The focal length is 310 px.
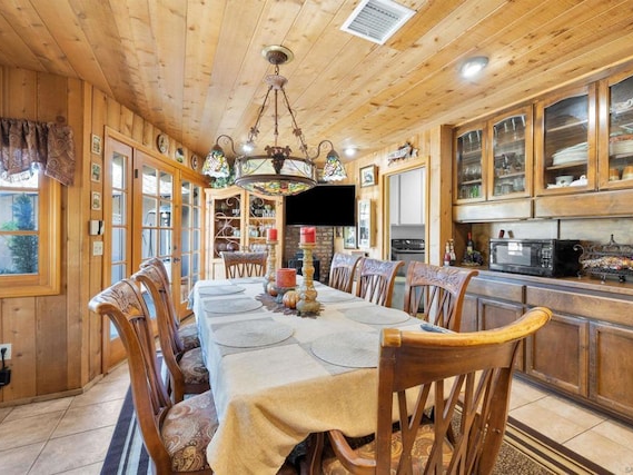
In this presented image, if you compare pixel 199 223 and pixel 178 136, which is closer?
pixel 178 136

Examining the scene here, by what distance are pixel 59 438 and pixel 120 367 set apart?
995 mm

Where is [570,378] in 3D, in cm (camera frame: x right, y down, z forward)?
(179, 100, 214)

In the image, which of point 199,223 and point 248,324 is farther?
point 199,223

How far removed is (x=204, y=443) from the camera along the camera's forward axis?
43.3 inches

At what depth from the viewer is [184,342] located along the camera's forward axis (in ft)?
6.96

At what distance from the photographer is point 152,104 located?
9.26 feet

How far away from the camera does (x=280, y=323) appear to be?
5.19 ft

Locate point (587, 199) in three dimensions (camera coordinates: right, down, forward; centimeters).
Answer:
(199, -28, 222)

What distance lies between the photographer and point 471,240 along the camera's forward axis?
3301mm

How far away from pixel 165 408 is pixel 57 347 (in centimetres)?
167

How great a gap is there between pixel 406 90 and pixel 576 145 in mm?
1369

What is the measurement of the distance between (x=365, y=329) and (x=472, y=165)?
2447mm

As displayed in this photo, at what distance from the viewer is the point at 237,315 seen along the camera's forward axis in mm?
1736

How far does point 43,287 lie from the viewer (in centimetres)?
228

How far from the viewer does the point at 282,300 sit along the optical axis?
2.01 m

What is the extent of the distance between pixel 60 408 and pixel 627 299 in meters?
3.75

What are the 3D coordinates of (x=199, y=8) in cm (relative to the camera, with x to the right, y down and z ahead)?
(-59, -116, 158)

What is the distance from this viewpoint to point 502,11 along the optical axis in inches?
62.0

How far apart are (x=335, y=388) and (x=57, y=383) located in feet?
7.98

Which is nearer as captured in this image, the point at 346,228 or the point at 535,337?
the point at 535,337

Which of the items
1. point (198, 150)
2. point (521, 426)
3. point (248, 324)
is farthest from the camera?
point (198, 150)

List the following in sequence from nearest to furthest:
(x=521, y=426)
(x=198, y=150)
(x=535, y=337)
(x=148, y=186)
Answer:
(x=521, y=426) < (x=535, y=337) < (x=148, y=186) < (x=198, y=150)
